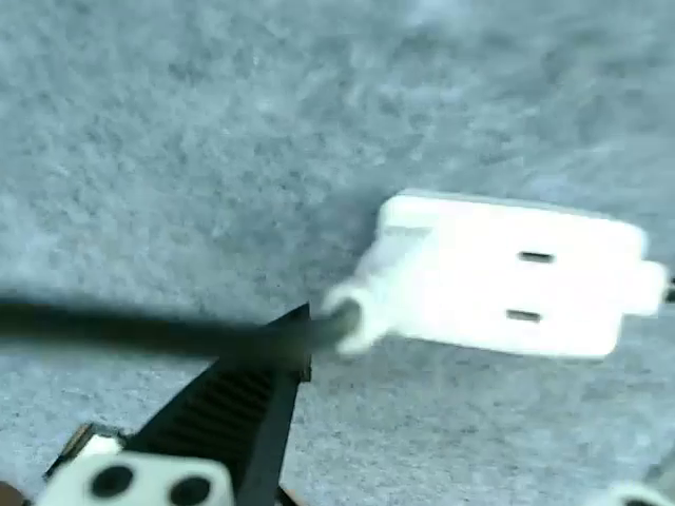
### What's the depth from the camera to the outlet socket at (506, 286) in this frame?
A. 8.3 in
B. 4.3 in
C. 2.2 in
B

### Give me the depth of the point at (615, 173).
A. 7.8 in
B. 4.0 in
B

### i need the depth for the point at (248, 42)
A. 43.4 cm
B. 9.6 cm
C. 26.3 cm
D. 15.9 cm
B

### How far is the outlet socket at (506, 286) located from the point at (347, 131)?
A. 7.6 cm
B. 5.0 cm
B

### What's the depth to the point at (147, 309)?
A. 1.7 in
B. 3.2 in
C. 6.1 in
C

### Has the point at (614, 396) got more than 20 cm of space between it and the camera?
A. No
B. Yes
A

